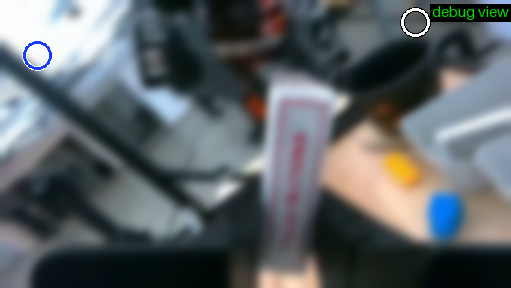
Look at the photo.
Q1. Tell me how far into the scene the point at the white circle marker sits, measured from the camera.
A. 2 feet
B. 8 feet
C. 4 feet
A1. B

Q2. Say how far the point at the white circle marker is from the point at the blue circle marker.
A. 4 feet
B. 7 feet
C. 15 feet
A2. C

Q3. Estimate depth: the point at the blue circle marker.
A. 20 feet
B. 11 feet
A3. B

